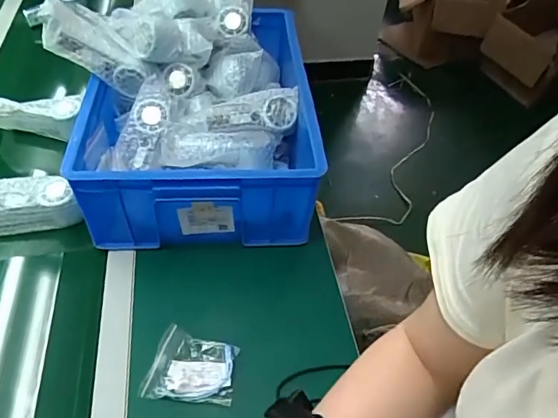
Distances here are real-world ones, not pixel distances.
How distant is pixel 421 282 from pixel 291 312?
0.591 m

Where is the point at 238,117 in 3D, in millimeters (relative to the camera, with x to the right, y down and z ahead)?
(-64, -145, 714)

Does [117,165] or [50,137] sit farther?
[50,137]

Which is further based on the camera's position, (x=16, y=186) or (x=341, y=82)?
(x=341, y=82)

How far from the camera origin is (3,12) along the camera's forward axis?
1193mm

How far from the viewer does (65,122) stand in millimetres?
805

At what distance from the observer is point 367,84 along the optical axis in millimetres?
2296

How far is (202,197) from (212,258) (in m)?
0.135

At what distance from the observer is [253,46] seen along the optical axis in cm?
76.2

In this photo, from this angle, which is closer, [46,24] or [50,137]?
[46,24]

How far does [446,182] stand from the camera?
6.151ft

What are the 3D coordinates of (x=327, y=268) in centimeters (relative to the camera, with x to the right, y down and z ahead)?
(7.6, 9.4, 72.1)

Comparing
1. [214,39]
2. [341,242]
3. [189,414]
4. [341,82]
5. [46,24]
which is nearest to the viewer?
[189,414]

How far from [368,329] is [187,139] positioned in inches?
25.02

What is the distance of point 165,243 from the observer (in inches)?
27.15

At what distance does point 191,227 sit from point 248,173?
143mm

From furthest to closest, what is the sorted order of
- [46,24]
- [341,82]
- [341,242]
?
[341,82]
[341,242]
[46,24]

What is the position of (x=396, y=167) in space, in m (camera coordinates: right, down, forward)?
(0.483, -0.170, 1.905)

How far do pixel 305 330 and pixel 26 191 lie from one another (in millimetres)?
481

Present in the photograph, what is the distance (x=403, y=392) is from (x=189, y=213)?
1.279ft

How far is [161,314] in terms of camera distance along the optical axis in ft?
2.222

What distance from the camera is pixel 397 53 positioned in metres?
2.377

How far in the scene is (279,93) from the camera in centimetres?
72.4
